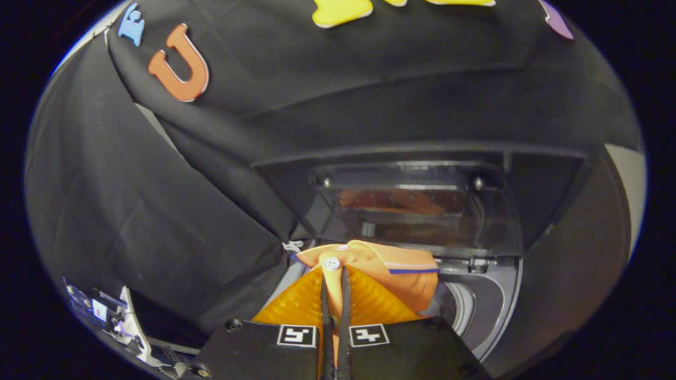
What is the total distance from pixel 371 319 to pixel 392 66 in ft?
1.50

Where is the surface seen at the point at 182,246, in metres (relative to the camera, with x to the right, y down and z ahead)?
(-0.633, 0.268, 0.650)

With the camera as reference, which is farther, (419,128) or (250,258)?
(250,258)

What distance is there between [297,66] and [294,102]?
115mm

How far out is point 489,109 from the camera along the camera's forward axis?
1.166 feet

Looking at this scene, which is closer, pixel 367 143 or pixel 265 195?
pixel 367 143

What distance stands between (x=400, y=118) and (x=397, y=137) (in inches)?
2.61

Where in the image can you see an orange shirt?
(400, 270)

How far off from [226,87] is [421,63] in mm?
508

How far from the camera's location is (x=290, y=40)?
1.073ft

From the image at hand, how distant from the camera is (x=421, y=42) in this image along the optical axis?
0.28 m

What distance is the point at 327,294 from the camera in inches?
4.36

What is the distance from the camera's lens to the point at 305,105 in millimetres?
486

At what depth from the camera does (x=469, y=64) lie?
0.924 ft

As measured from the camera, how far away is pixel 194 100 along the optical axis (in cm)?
51.2

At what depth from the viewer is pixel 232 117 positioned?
0.56 meters

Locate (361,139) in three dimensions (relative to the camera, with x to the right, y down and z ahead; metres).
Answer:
(0.064, -0.155, 0.544)

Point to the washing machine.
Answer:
(489,312)

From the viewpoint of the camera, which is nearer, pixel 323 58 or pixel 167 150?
pixel 323 58
